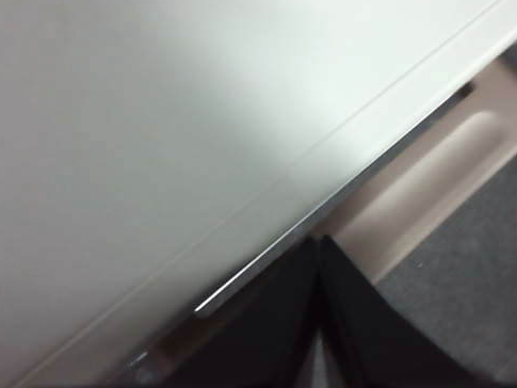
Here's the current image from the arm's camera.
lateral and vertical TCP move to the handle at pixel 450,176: right 3.7 cm, up 0.9 cm
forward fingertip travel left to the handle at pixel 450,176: 2.4 cm
